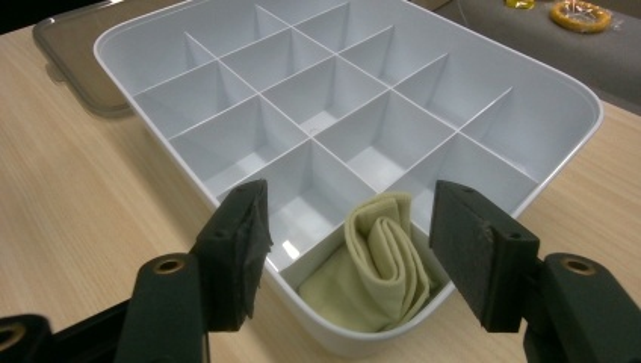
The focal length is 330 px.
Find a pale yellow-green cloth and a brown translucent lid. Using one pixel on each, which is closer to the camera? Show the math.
Pale yellow-green cloth: at (366, 291), depth ≈ 16.4 cm
Brown translucent lid: at (67, 34), depth ≈ 39.7 cm
Compare the depths: 16.4 < 39.7
Closer to the camera: pale yellow-green cloth
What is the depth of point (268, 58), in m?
0.308
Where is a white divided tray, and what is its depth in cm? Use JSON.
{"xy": [343, 99], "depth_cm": 29.9}
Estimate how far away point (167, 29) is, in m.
0.289
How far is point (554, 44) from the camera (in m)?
1.560
